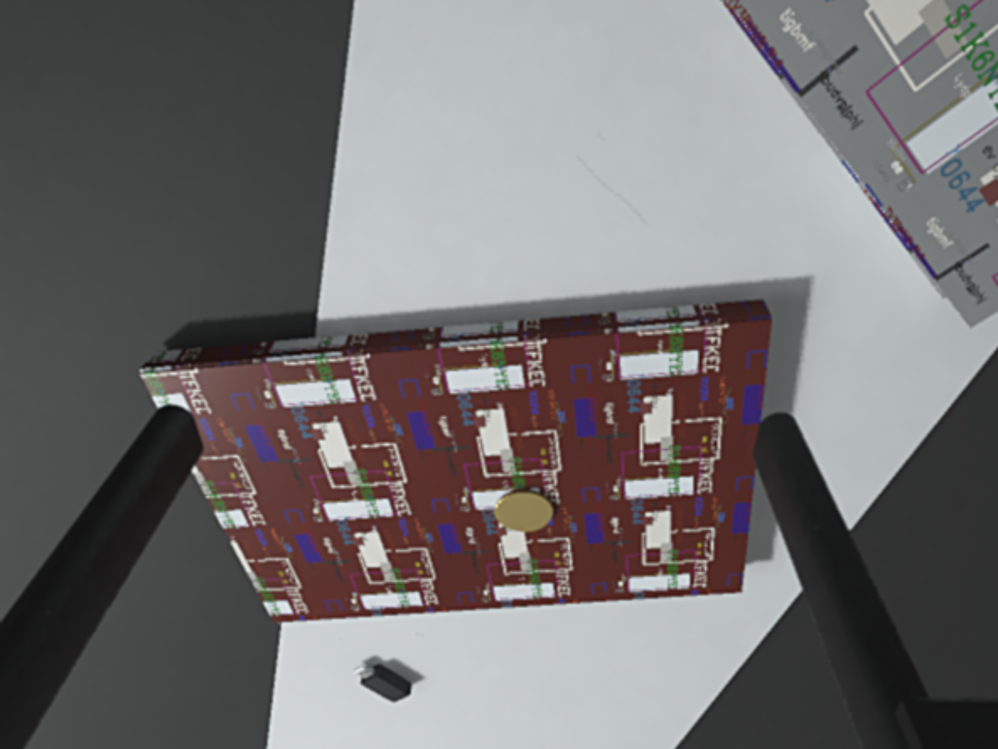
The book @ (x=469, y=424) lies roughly 0.114 meters from the fingertips.
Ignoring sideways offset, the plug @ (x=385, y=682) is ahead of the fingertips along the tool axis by 0.097 meters.
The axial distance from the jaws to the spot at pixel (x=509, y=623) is 0.103 meters.
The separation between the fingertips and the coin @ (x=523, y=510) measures 0.143 meters.
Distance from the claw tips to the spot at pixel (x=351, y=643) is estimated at 0.256 meters.
